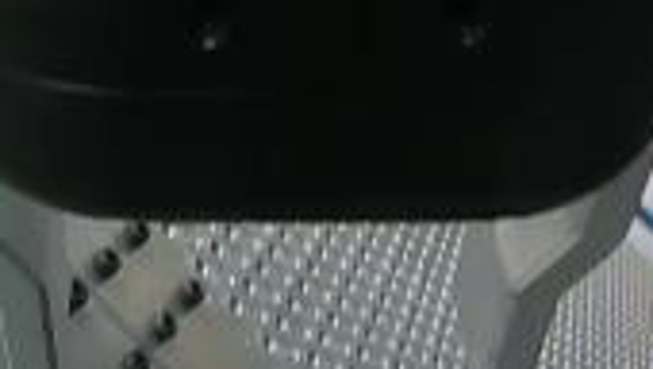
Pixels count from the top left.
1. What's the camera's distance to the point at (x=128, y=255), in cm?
41.0
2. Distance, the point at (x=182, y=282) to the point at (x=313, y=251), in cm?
12.3
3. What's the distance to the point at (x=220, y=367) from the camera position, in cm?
41.5
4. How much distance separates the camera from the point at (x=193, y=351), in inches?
16.0
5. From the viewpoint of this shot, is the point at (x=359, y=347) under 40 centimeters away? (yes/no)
no
